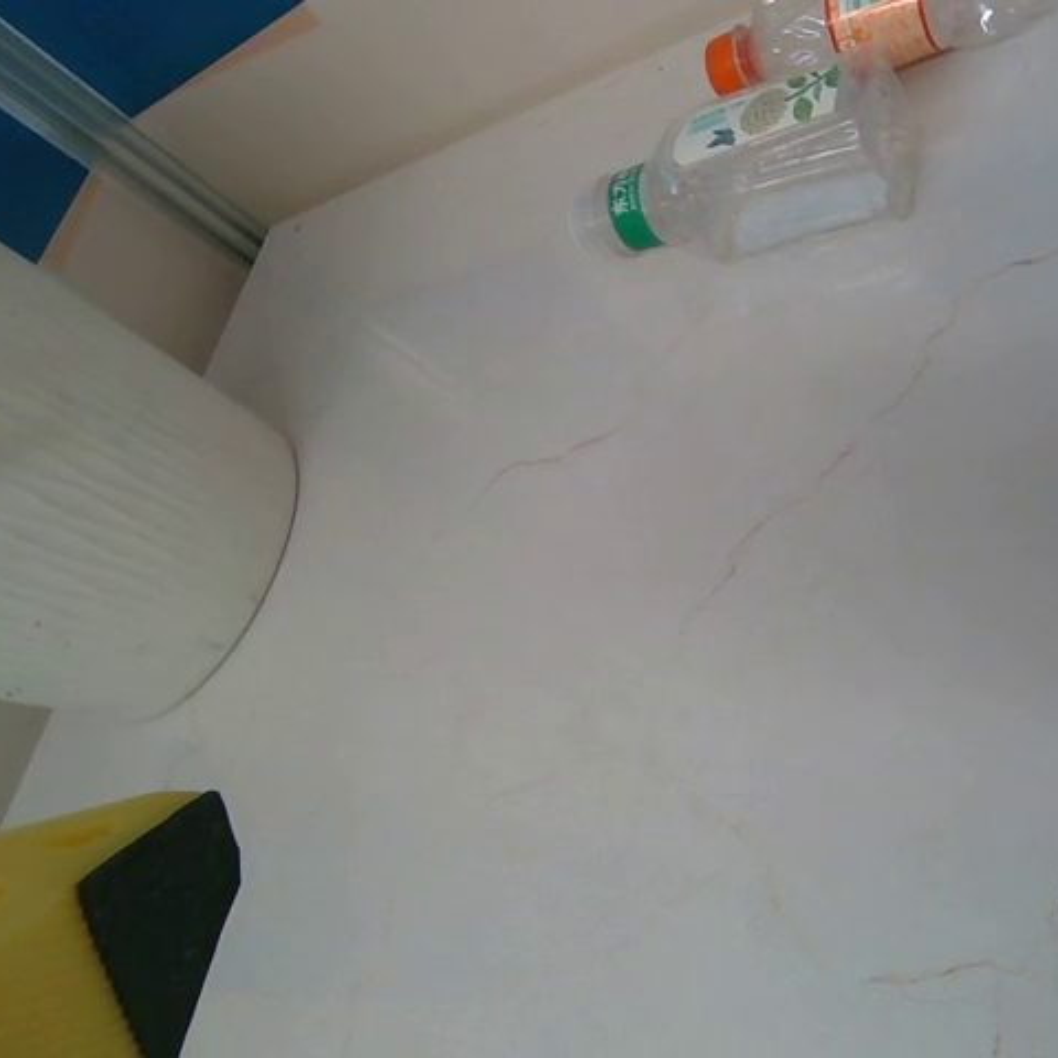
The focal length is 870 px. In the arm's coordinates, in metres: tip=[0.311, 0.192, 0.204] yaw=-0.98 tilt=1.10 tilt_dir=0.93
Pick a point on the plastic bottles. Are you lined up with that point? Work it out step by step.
Plastic bottles: pixel (765, 179)
Spot straight below the gripper: (1031, 958)
Gap right in the picture ~ -0.036 m
Gap up in the picture ~ 0.294 m
Picture right, in the arm's axes = (cos(yaw), sin(yaw)) = (cos(-0.98), sin(-0.98)) = (0.557, -0.830)
Picture up, in the arm's axes = (-sin(yaw), cos(yaw)) = (0.830, 0.557)
Move = gap right * picture right + gap up * picture up = -0.036 * (0.557, -0.830) + 0.294 * (0.830, 0.557) = (0.224, 0.194) m
New position = tip + move = (0.311, 0.192) + (0.224, 0.194) = (0.535, 0.386) m
Distance to move = sqrt(0.224**2 + 0.194**2) = 0.296 m
Lined up (within 0.02 m)? 0.296 >= 0.02, so no
